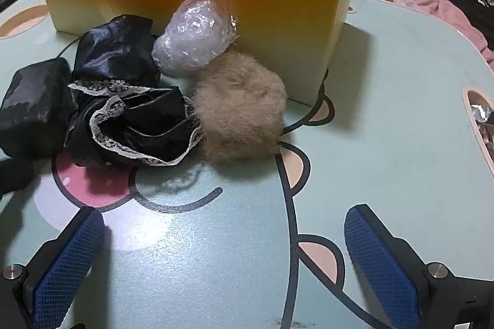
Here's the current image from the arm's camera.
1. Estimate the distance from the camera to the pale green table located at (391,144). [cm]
14.4
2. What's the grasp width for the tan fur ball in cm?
4.2
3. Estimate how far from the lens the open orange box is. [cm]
13.3
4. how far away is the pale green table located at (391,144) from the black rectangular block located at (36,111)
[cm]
18.6
